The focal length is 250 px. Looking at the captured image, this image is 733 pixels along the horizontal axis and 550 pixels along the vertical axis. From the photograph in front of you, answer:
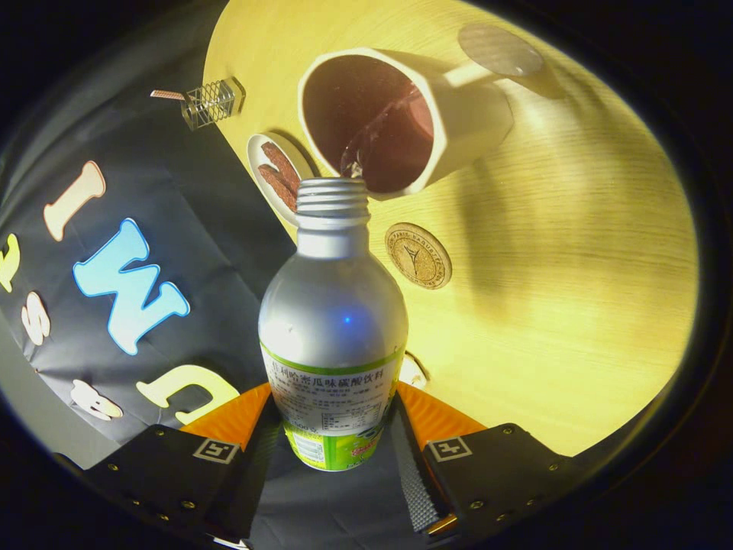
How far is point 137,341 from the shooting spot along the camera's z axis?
0.47m

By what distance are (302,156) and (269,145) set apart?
0.10 metres

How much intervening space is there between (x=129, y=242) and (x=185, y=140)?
0.40 m

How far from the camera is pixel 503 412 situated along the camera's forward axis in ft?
1.27

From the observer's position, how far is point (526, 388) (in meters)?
0.30

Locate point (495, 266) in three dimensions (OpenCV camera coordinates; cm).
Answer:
(13.6, -1.2, 23.7)

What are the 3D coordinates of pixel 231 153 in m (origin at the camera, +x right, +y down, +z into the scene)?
(-0.386, -0.426, 0.587)

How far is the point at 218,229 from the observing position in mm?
589

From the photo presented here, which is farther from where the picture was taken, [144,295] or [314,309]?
[144,295]

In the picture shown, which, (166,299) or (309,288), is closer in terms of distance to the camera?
(309,288)

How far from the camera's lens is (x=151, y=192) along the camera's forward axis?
47.9 cm

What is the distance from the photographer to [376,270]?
97 millimetres

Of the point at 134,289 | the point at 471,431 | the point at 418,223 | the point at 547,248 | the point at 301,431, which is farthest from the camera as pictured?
the point at 134,289

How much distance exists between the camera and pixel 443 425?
0.288 ft

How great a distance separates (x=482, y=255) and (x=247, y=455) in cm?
26.4

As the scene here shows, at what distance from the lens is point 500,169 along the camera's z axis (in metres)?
0.17

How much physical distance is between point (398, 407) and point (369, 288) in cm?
7.5

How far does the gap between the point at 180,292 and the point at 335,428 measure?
662 millimetres

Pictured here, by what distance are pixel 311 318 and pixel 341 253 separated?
0.03m

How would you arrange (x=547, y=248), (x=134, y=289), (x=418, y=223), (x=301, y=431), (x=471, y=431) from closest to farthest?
(x=471, y=431) → (x=301, y=431) → (x=547, y=248) → (x=418, y=223) → (x=134, y=289)

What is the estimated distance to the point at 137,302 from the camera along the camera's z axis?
0.47m

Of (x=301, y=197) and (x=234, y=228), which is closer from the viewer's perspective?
(x=301, y=197)

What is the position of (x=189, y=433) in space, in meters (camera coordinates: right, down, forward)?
(-0.066, 0.071, 0.059)
